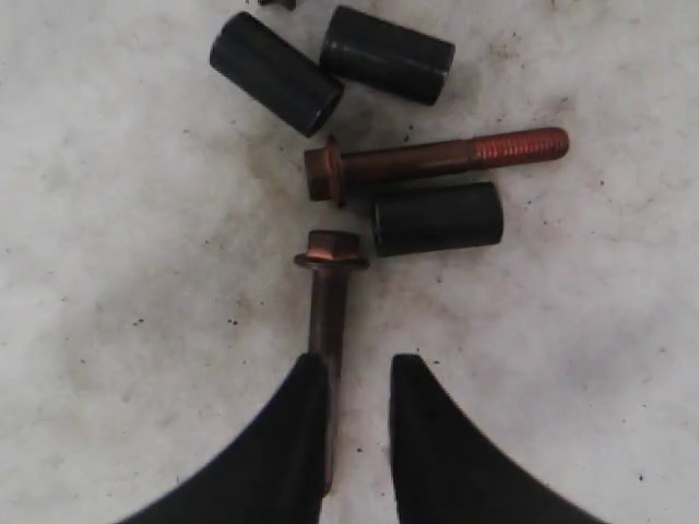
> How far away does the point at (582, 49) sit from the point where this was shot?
I'd say 0.158 m.
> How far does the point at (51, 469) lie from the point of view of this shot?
I'd say 0.152 m.
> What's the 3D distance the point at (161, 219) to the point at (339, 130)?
Around 0.057 m.
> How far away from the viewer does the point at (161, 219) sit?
I'd estimate 0.154 m.
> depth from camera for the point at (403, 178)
That's 0.148 m.
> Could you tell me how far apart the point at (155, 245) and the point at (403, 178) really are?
0.073 m or so.
